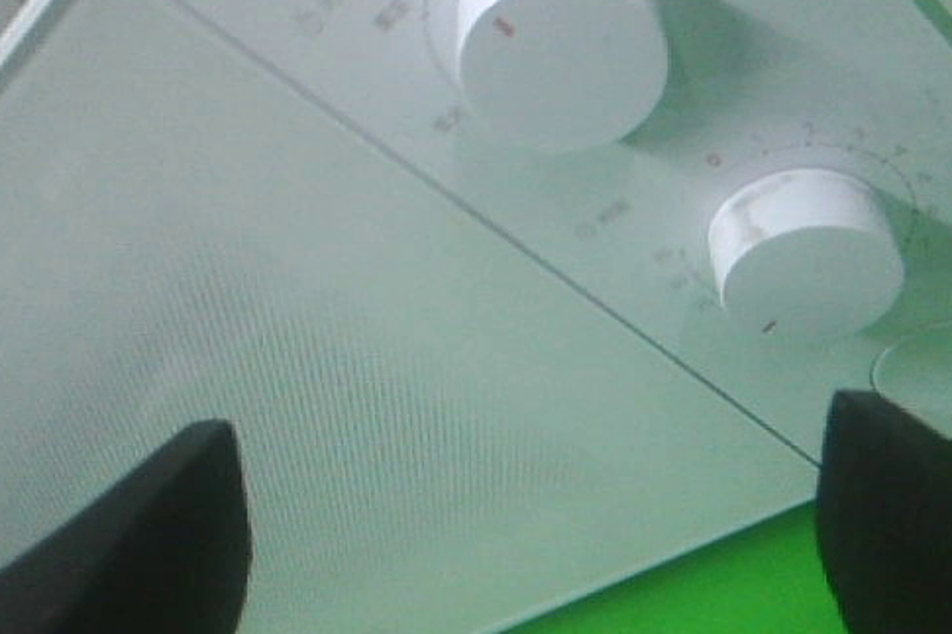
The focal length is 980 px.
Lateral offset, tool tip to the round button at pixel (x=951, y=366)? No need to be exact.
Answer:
11 centimetres right
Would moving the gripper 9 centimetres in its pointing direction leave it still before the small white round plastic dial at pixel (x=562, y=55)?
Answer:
No
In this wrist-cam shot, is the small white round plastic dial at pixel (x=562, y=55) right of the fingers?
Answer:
Yes
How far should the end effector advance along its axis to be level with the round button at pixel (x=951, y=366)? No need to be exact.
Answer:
11 centimetres
